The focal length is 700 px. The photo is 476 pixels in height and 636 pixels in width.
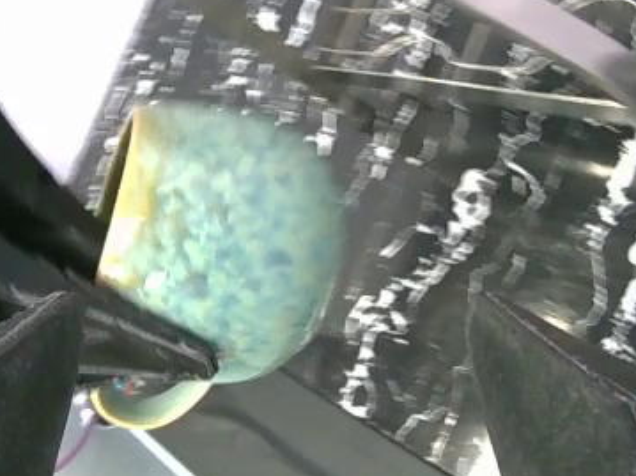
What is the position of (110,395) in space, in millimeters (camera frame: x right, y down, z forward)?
(-88, 67, 293)

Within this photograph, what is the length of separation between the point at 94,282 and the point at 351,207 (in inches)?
14.31

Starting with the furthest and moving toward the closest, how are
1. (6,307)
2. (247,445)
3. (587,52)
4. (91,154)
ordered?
(91,154) > (247,445) > (587,52) > (6,307)

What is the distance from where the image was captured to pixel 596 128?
0.470 meters

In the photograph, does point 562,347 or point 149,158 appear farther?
point 149,158

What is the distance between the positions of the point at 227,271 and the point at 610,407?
158mm

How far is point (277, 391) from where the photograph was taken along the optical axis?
1.881ft

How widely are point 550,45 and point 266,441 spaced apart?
392mm

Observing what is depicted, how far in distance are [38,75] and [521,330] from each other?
0.866m

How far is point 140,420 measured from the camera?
296 mm

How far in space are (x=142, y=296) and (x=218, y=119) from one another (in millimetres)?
68

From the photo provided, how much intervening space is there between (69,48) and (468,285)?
63.7cm

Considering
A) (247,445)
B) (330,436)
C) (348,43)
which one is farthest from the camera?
(348,43)

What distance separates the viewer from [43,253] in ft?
0.739

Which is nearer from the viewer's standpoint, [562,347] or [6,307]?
[562,347]

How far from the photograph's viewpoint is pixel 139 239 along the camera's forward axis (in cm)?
22.5

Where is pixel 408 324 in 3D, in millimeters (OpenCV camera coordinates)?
(66, 64, 518)

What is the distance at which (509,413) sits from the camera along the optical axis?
126 millimetres

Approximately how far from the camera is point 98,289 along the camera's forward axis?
0.739ft

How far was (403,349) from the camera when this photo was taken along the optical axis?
51.6 cm

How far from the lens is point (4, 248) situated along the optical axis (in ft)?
0.673

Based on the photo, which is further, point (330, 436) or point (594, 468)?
point (330, 436)

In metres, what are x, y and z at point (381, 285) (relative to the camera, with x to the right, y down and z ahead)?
(0.048, 0.037, 0.541)
